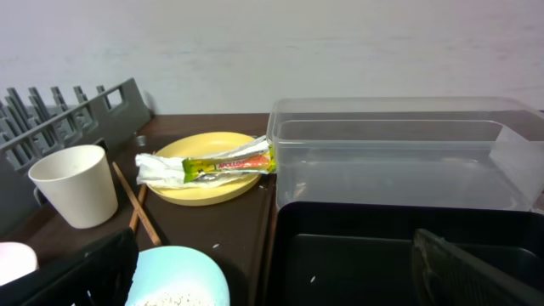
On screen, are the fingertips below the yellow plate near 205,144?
yes
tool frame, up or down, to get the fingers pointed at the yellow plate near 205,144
down
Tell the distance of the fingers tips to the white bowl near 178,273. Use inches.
7.5 inches
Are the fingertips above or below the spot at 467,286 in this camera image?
above
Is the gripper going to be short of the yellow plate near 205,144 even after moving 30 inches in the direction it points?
no
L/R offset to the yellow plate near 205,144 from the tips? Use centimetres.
11.6 centimetres left
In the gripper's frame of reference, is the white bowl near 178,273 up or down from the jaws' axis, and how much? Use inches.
5.2 inches down
